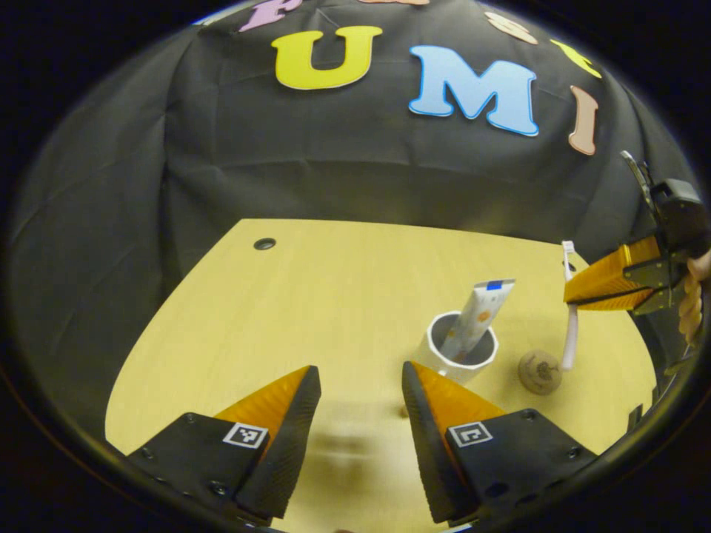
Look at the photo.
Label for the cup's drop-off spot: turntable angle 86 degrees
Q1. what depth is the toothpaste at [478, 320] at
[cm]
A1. 21.3 cm.

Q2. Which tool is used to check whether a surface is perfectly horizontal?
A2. A spirit level

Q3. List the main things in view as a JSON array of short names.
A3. ["table", "cup", "tube", "toothbrush", "round brown object", "gripper jaws", "second gripper", "dark cloth backdrop", "colourful letters"]

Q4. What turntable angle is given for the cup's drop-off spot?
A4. 86 degrees

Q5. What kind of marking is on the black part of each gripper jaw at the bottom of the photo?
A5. Each one has a small square black-and-white marker tag.

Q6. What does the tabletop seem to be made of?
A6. It seems to be made of pale wood or a wood-look laminate.

